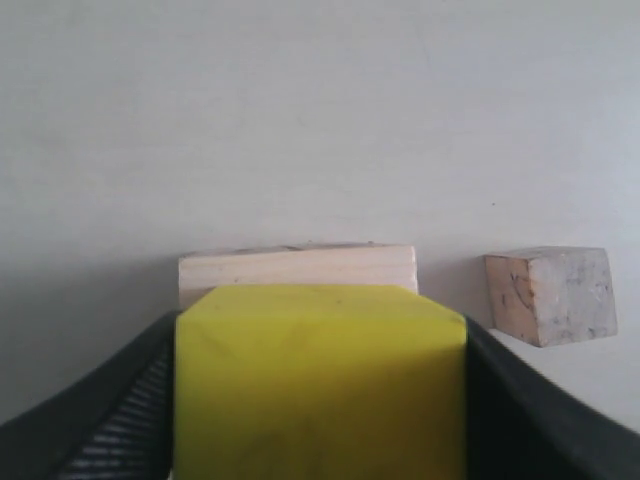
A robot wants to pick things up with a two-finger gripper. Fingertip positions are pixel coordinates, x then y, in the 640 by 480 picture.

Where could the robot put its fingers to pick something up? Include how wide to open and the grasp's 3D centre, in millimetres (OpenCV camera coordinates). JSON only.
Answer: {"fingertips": [[505, 354], [565, 226]], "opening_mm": 71, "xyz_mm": [109, 36, 248]}

